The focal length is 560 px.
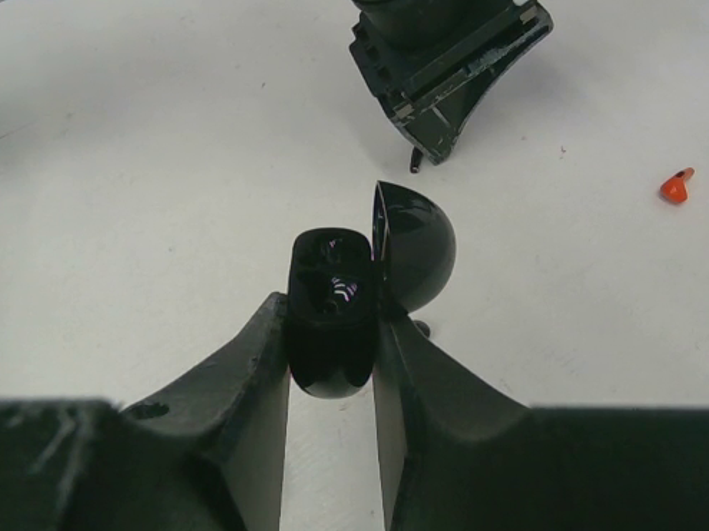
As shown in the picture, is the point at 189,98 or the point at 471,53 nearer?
the point at 471,53

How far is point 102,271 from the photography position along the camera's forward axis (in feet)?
1.202

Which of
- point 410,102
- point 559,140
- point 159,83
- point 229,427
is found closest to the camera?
point 229,427

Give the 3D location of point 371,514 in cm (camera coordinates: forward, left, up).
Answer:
(27.9, -0.8, -12.2)

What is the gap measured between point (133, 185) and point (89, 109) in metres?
0.103

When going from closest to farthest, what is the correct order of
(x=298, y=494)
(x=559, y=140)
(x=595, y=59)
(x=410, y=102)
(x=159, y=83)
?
1. (x=298, y=494)
2. (x=410, y=102)
3. (x=559, y=140)
4. (x=595, y=59)
5. (x=159, y=83)

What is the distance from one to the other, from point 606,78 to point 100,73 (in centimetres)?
41.7

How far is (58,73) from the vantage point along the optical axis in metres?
0.478

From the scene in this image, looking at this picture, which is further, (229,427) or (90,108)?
(90,108)

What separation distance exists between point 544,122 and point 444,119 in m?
0.096

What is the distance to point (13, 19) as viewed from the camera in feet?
1.734

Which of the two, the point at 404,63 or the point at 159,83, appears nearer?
the point at 404,63

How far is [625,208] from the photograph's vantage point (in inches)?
14.09

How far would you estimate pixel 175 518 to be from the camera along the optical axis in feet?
0.171

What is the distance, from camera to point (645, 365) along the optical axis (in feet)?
1.004

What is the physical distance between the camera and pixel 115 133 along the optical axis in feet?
1.418

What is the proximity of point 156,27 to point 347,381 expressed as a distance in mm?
482

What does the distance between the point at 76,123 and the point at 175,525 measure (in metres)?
0.465

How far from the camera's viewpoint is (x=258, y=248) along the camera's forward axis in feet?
1.199

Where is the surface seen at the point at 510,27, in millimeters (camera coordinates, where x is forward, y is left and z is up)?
(292, -83, 127)

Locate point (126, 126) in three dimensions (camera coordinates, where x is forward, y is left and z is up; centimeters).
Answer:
(43.5, 18.3, 11.1)

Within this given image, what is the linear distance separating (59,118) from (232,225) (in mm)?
200

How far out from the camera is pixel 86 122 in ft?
1.450
